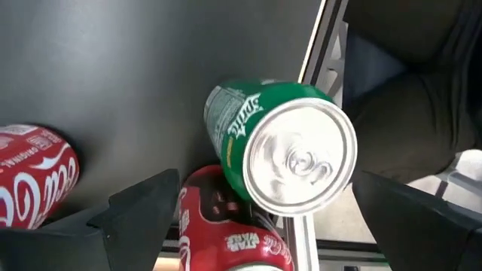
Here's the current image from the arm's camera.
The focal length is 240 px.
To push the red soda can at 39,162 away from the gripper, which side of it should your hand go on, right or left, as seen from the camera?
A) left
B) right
B
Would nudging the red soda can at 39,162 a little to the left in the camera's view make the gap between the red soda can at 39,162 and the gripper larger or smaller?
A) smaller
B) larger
B
